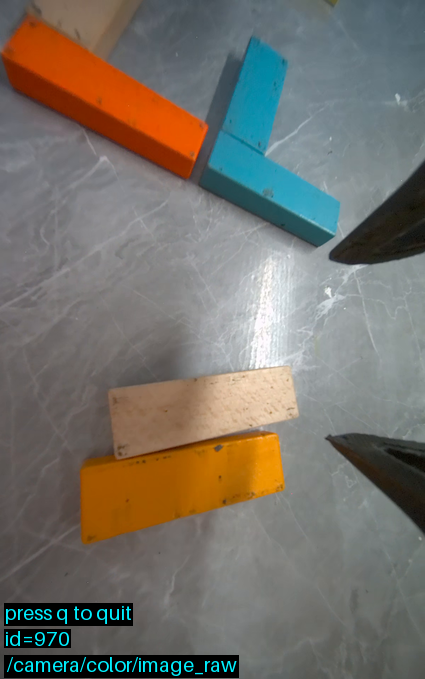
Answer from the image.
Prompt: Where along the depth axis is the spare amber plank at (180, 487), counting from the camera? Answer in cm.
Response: The distance between the lens and the spare amber plank at (180, 487) is 10.4 cm.

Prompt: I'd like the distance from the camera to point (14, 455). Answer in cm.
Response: The range from the camera to point (14, 455) is 9.8 cm.

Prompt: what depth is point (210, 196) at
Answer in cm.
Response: From the viewpoint of this photo, point (210, 196) is 14.9 cm away.

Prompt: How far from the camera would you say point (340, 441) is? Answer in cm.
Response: From the lens, point (340, 441) is about 8.5 cm away.

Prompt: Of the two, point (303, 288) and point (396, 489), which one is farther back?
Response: Comparing point (396, 489) and point (303, 288), the more distant object is point (303, 288).

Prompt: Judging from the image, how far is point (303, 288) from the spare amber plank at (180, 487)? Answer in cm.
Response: Measured point to point, point (303, 288) and the spare amber plank at (180, 487) are 13.7 cm apart.

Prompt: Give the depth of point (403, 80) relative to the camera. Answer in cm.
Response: The range from the camera to point (403, 80) is 25.0 cm.

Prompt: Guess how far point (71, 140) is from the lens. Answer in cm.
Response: The range from the camera to point (71, 140) is 12.5 cm.

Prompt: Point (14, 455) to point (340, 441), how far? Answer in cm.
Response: The distance separating point (14, 455) and point (340, 441) is roughly 12.0 cm.

